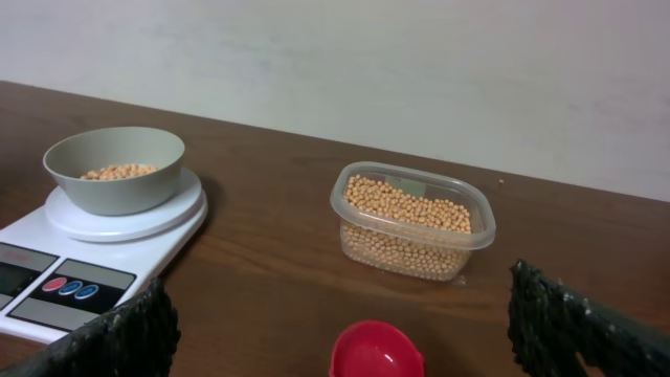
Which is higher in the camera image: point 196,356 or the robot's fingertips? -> the robot's fingertips
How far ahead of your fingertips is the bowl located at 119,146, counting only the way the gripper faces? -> approximately 28.5 centimeters
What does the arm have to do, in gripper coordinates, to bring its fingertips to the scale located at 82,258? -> 21.6 centimeters left, 10.5 centimeters down, 16.4 centimeters forward
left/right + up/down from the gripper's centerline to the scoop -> 3.2 centimeters right, 14.7 centimeters down
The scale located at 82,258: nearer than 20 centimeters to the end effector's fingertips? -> no
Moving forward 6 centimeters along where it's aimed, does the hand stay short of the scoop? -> yes
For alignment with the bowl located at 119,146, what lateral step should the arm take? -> 23.7 centimeters left
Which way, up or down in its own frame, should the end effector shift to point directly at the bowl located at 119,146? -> down
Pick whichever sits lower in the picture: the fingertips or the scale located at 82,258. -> the fingertips
